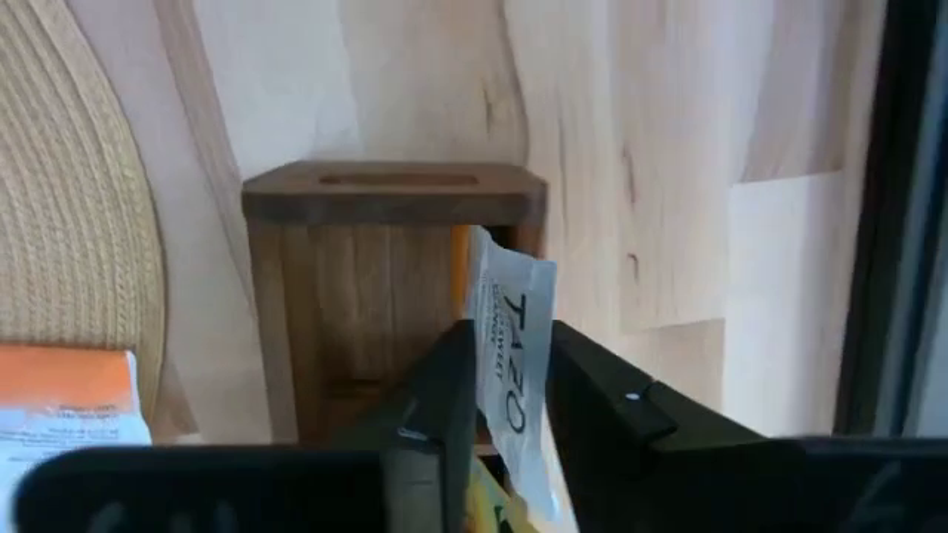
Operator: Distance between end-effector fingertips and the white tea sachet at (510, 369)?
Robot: 1.3 cm
